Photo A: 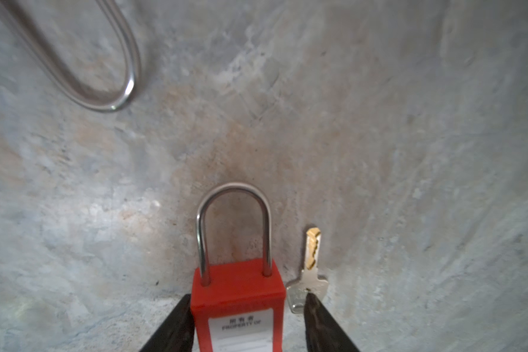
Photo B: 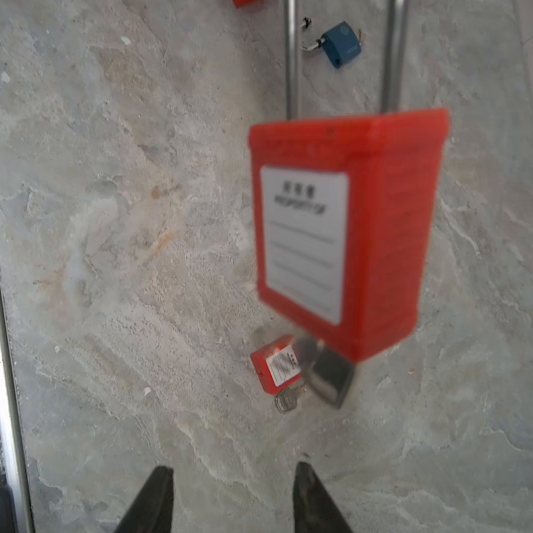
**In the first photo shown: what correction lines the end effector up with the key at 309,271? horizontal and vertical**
Slide 3.5 cm right and 0.5 cm up.

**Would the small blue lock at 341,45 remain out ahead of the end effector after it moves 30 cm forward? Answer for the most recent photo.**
yes

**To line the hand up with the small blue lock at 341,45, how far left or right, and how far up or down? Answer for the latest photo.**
That's 13.7 cm right and 14.9 cm up.

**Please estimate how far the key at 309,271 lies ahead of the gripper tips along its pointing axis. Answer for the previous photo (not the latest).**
Around 1.5 cm forward.

